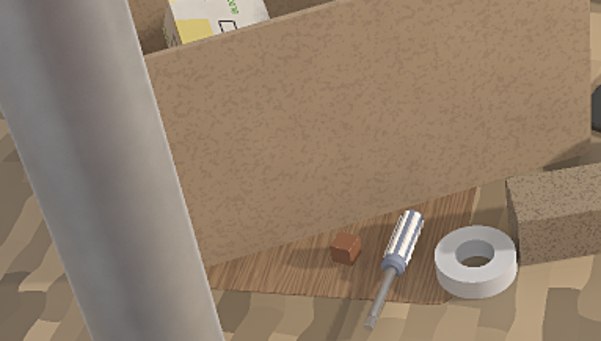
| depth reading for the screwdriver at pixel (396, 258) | 97.3 cm |
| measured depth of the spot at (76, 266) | 57.8 cm |
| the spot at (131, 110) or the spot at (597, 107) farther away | the spot at (597, 107) |
